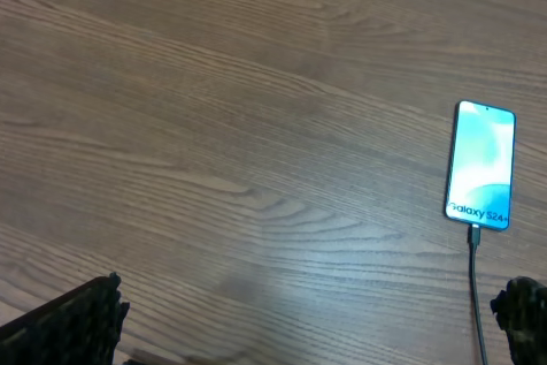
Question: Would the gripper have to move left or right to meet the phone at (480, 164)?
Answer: Going by the photo, right.

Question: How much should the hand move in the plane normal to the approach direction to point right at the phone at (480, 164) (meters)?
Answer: It's 0.222 meters to the right and 0.126 meters down in the gripper's frame.

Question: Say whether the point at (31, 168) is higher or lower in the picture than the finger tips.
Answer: The point at (31, 168) is higher in the picture.

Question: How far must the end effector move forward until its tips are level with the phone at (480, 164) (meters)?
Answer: The phone at (480, 164) is 0.341 meters ahead.

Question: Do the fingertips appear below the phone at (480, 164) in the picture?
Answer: Yes.

